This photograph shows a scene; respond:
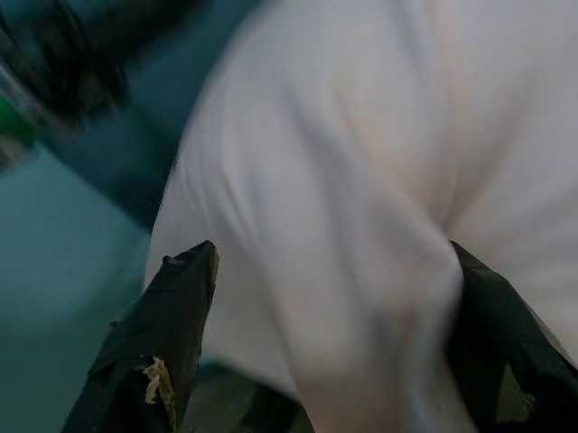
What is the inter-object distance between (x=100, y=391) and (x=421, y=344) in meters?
0.06

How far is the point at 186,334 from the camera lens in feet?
0.26

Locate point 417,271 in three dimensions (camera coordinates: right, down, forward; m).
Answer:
(0.028, 0.013, 0.079)

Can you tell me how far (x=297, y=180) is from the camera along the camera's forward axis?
107 millimetres

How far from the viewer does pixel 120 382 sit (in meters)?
0.06

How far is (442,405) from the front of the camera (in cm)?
7.8

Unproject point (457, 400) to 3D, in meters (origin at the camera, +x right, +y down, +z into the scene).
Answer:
(0.036, 0.041, 0.078)

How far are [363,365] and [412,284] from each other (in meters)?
0.02

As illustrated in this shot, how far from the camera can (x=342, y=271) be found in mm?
90

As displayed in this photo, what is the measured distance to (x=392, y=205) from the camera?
8.1cm

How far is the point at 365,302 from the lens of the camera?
0.09 metres

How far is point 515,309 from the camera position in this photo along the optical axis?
0.07m

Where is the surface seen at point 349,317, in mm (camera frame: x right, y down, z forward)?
(14, 26, 88)

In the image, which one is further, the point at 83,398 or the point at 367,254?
the point at 367,254

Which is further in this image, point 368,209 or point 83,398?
point 368,209

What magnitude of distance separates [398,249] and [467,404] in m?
0.04

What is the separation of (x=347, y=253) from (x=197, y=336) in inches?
1.63

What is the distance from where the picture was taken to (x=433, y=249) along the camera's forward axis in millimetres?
78

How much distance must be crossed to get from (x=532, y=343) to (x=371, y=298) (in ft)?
0.10

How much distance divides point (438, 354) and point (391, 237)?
0.087 feet
